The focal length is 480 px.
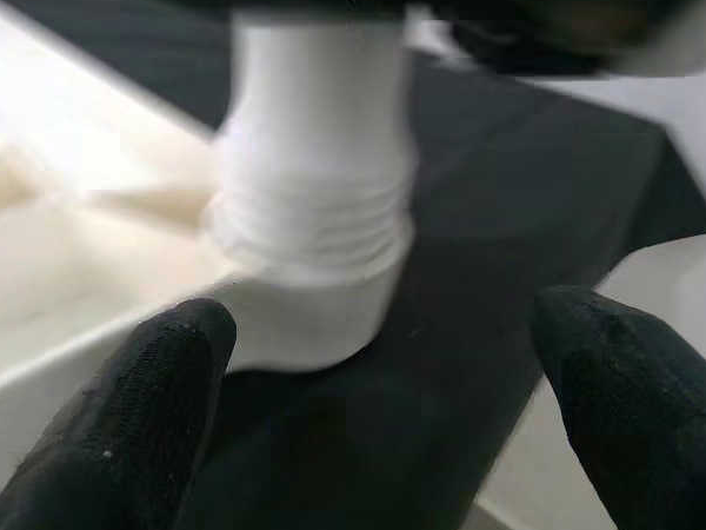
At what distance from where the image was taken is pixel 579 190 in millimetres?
329

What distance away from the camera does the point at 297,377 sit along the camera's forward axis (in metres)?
0.170

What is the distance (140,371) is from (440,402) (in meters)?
0.125

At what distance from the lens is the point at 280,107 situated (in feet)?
0.413

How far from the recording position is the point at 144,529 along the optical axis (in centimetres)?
6.1

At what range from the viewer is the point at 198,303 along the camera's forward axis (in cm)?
9.4

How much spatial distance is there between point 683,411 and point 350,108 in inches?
3.83

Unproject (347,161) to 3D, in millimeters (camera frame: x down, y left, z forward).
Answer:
(-29, 2, 133)

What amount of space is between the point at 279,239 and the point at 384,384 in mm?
68

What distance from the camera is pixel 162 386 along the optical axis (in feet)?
0.231

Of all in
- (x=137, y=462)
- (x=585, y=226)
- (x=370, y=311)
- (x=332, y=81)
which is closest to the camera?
(x=137, y=462)

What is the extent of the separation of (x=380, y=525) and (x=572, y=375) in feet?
0.272

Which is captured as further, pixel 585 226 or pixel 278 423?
pixel 585 226

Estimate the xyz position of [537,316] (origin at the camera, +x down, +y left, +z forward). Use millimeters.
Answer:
(11, -38, 100)

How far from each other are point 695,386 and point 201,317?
7.8 cm

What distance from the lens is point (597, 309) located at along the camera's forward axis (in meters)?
0.084

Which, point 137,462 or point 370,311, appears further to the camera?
point 370,311

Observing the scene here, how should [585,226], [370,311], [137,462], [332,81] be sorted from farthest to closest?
[585,226]
[370,311]
[332,81]
[137,462]

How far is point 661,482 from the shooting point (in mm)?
64

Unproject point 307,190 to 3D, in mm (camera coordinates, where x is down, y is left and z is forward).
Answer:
(-21, 13, 135)

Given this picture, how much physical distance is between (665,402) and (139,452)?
0.070 meters

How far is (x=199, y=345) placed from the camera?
0.082m
